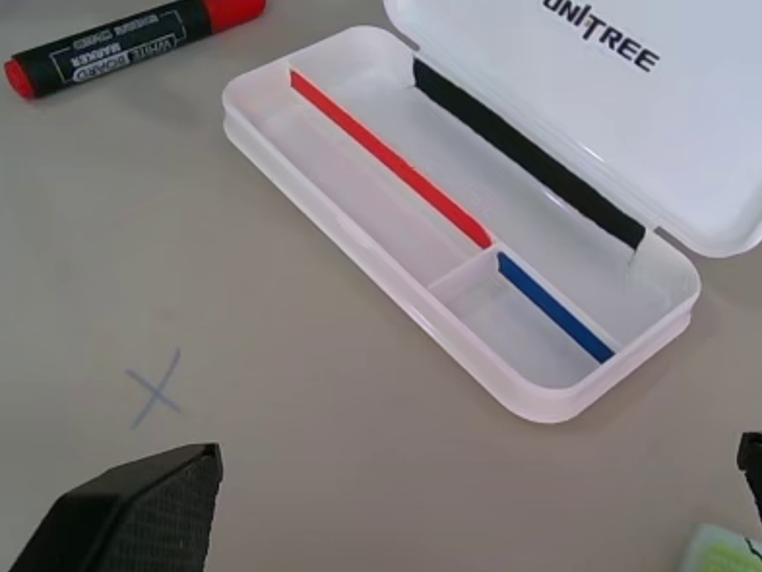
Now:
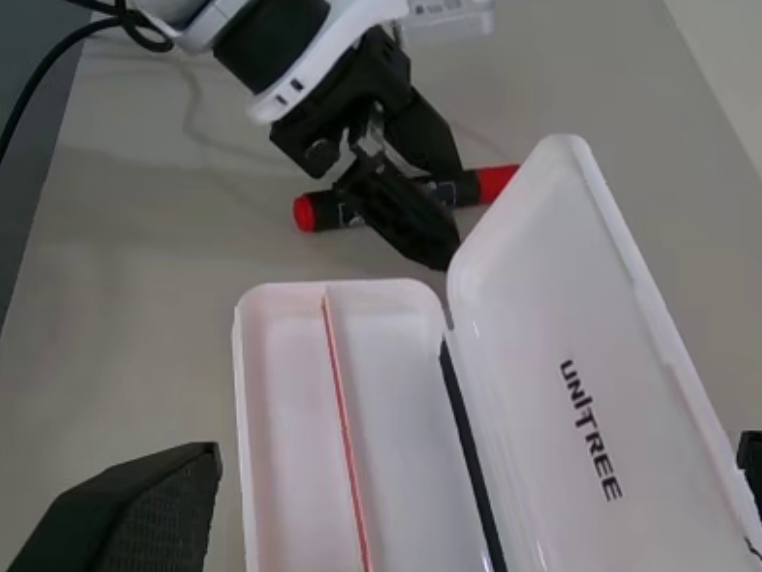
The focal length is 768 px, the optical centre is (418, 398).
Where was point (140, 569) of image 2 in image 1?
on the gripper
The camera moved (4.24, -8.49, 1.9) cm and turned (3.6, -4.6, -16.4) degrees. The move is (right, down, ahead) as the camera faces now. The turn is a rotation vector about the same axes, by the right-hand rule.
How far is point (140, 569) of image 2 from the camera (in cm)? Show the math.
In image 1: it moves with the camera, so can't triangulate
Depth ≈ 7.5 cm
